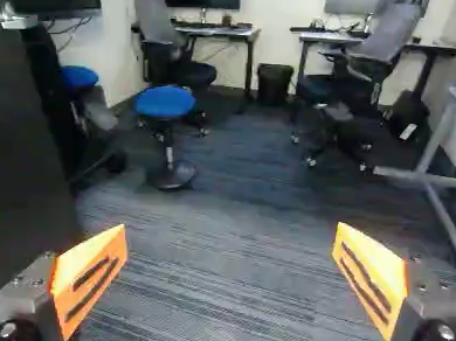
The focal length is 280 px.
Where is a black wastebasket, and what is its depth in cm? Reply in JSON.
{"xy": [275, 77], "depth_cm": 287.1}
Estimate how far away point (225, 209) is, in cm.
158.5
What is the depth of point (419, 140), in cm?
240.4
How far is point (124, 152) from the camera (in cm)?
210.1
